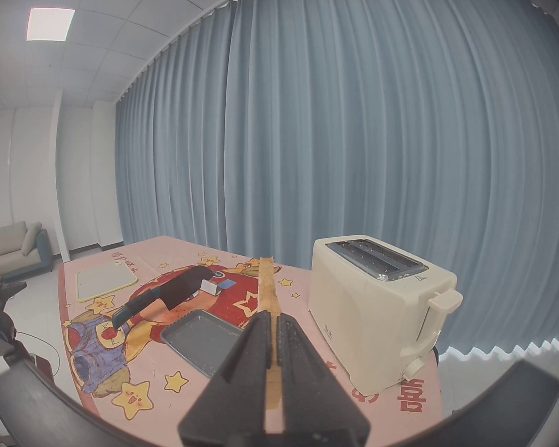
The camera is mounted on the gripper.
| true distance pixel x=406, y=96 to pixel x=359, y=218 | 27.6 inches |
| nearer item, pixel x=406, y=96 vs pixel x=435, y=275 | pixel x=435, y=275 |
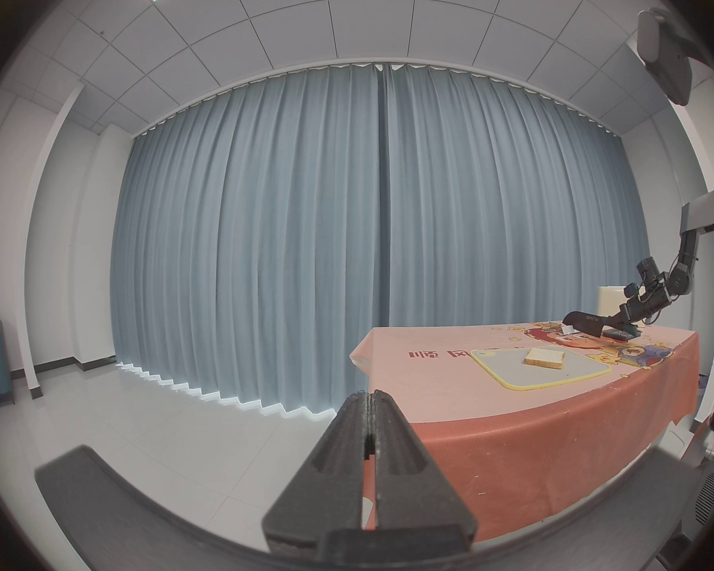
| true distance pixel x=276, y=341 to pixel x=344, y=224 | 35.6 inches |
